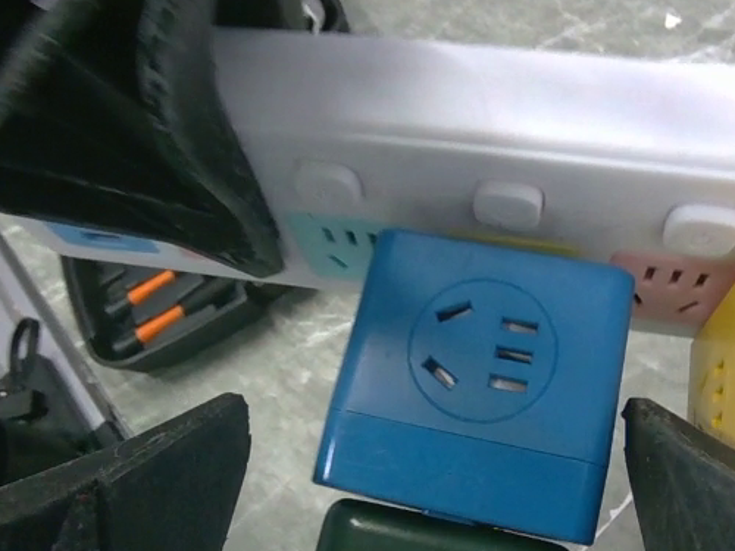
**Question:** Determine the left-right offset of the blue plug cube from the fingertips. In mm, please.
**Answer:** right: 8 millimetres

